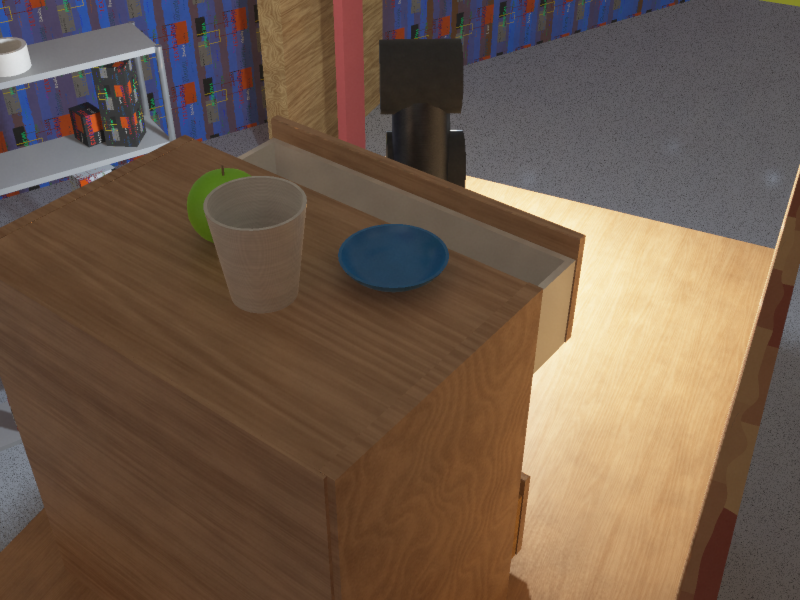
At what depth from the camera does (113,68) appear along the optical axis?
2.140m

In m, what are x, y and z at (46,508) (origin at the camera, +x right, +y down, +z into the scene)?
(-0.421, 0.249, 1.155)

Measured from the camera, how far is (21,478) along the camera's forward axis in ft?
7.883

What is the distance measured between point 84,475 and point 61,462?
4.2cm

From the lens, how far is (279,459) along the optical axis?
28.94 inches

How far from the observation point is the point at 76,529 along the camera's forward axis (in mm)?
1124

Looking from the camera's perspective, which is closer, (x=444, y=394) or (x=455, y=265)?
(x=444, y=394)

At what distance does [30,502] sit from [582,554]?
62.15 inches

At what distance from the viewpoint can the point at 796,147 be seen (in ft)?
12.278

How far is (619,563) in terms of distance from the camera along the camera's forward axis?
1.240 meters

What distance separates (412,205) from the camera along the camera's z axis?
43.38 inches

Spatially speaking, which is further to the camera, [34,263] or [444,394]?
[34,263]

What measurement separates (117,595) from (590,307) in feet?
2.950

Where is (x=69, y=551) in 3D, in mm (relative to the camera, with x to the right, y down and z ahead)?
(-403, 307, 1183)

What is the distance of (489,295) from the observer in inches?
34.75

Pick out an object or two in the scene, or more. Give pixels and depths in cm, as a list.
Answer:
- cup (258,251): 80.8 cm

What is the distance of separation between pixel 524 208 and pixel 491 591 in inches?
37.36
